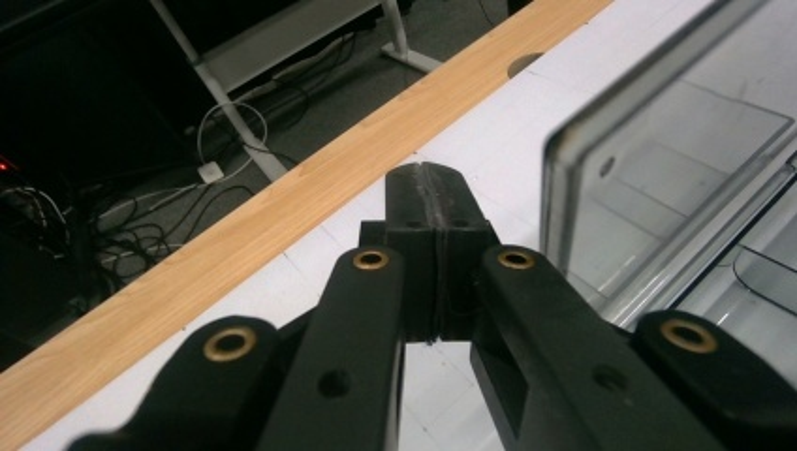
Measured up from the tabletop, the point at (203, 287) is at 0.0 cm.
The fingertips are 12.1 cm off the tabletop.
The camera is 19.6 cm above the tabletop.
